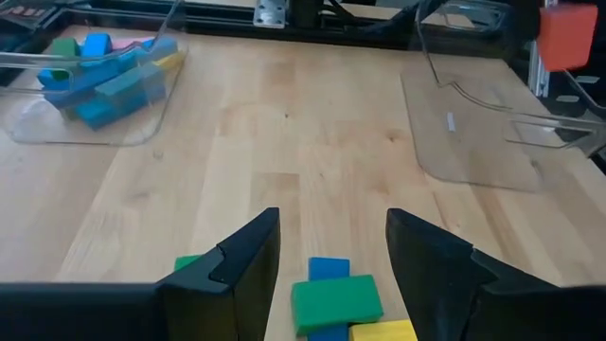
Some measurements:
### left or right: which way should the red block located at (x=564, y=39) move to be centred horizontally in the shot?
Left

### In the photo, is the green block located at (x=339, y=301) further right or further left than the red block located at (x=564, y=39)?
Left

### Say whether the green block located at (x=339, y=301) appears up or down from the red block located at (x=564, y=39) in the image.
Down

